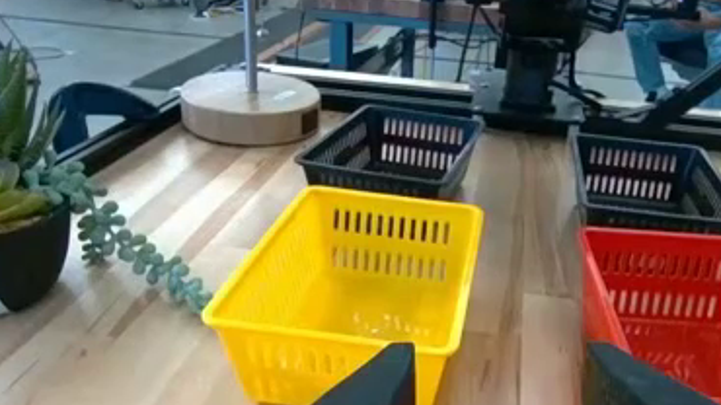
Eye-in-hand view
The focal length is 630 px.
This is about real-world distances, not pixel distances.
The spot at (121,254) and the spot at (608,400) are 37.5 cm apart.
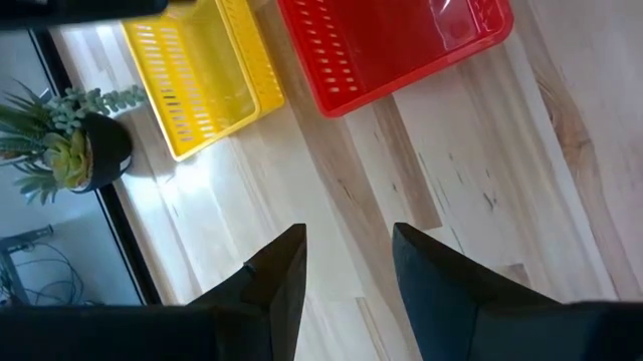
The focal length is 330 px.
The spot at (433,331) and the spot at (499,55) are 20.3 cm apart.
